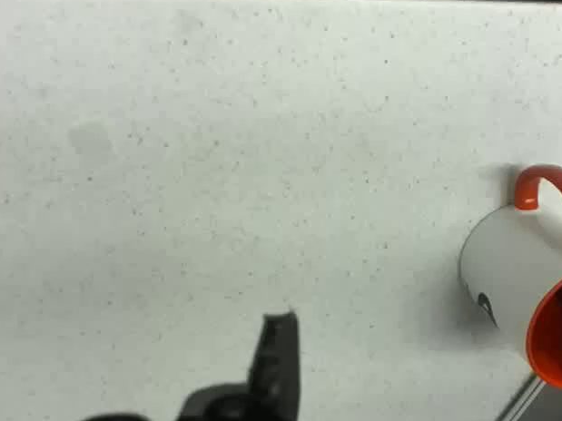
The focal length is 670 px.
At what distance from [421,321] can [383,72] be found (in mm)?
177

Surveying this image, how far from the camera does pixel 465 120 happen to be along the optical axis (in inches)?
16.23

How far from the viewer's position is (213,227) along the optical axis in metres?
0.414

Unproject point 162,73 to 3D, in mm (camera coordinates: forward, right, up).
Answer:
(379, -64, 74)

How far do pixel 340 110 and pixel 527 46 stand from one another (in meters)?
0.121

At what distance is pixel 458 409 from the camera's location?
0.495 m

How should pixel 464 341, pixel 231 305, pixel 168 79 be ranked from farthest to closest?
pixel 464 341, pixel 231 305, pixel 168 79

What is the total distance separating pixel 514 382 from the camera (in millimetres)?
494

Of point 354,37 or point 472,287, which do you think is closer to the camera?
point 354,37

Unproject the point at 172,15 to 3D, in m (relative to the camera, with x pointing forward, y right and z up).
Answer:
(0.369, -0.056, 0.103)

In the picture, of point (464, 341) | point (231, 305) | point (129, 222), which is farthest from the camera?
point (464, 341)

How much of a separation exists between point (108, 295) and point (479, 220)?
245 millimetres

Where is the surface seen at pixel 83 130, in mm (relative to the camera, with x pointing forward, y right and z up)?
(383, -108, 44)

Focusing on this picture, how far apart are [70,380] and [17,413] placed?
41 mm

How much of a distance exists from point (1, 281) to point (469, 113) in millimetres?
299

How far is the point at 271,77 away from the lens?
38.7 cm

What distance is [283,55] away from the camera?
1.259ft

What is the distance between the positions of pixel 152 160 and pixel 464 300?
23.3 cm

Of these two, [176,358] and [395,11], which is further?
[176,358]

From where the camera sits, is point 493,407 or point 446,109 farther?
point 493,407

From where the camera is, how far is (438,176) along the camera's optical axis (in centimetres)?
42.3

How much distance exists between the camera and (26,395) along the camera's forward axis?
435mm

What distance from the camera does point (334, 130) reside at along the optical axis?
403mm
